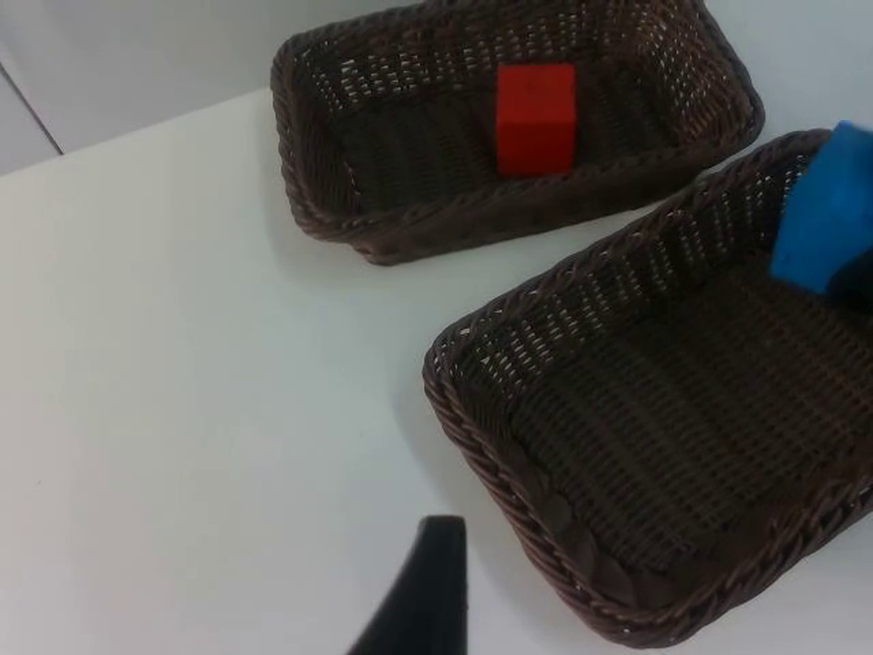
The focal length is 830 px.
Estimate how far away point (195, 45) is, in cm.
62.0
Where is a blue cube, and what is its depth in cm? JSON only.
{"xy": [824, 228], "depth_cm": 34.5}
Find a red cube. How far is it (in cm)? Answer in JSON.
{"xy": [534, 118], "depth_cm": 52.3}
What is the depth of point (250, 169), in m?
0.623
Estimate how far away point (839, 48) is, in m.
0.622
